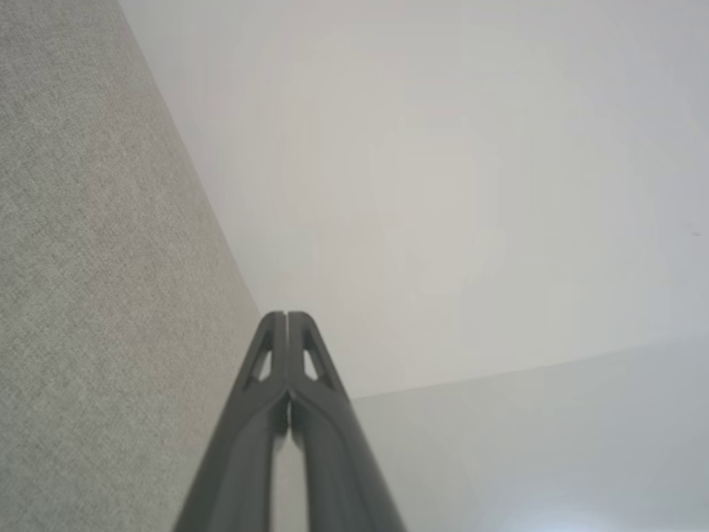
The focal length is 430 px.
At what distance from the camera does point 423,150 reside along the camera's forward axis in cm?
62.8

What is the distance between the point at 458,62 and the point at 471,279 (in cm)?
33.8

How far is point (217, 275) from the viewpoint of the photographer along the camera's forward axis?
15.14 inches

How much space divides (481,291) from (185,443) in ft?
1.983

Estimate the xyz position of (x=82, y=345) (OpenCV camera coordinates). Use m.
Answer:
(-0.130, 0.038, 0.187)

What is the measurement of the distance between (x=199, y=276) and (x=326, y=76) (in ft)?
1.159

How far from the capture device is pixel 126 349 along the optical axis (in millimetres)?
218

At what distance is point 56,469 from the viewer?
0.158 m

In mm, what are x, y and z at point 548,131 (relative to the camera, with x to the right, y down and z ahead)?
(265, -185, 628)

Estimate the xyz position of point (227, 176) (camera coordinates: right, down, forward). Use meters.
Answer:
(-0.185, -0.133, 0.618)

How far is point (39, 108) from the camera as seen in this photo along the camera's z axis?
20.2 cm

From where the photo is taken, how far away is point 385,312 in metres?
0.767

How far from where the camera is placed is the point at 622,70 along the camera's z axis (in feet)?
1.946

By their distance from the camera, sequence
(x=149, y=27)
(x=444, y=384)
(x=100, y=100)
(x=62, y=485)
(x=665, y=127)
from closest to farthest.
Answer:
(x=62, y=485), (x=100, y=100), (x=149, y=27), (x=665, y=127), (x=444, y=384)

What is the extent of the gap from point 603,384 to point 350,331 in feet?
1.721

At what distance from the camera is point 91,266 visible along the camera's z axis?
0.209 metres

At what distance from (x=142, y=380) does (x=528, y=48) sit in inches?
23.16

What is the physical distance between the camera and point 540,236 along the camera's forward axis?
714 millimetres

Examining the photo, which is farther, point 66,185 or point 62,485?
point 66,185

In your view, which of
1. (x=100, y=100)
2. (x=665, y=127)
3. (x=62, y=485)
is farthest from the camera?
(x=665, y=127)

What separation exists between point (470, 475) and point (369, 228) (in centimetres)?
60.5

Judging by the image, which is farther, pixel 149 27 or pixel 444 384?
pixel 444 384

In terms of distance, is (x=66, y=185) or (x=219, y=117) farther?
(x=219, y=117)
